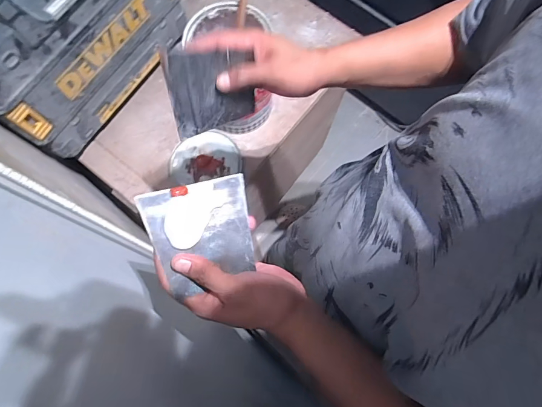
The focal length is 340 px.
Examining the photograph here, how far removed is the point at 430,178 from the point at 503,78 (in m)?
0.092

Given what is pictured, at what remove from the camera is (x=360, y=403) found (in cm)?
32.1

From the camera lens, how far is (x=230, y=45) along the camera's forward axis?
363mm

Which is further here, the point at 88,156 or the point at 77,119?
the point at 88,156

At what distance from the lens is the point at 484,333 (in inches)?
8.68

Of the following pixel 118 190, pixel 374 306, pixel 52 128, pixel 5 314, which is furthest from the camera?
pixel 118 190

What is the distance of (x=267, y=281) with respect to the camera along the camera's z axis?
30.5cm

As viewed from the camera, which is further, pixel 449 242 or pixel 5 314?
pixel 449 242

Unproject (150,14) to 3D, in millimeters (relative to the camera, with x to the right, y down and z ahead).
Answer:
(-241, -377, 678)

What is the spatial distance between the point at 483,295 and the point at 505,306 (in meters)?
0.016

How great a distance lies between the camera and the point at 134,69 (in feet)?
2.401

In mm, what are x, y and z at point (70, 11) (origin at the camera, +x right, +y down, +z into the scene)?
(-316, -302, 537)

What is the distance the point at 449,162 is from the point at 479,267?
0.286ft

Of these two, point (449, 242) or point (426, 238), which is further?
point (426, 238)

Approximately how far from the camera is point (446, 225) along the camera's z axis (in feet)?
0.906

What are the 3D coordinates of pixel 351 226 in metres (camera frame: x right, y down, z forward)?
(0.089, 0.025, 0.379)

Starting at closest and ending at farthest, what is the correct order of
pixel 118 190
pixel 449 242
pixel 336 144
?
pixel 449 242, pixel 118 190, pixel 336 144

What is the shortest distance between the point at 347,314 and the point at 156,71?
2.309ft

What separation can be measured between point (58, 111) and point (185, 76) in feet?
1.293

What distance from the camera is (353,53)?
402mm

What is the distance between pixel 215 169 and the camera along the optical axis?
75.1cm

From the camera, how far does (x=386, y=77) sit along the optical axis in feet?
1.365

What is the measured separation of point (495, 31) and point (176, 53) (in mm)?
325
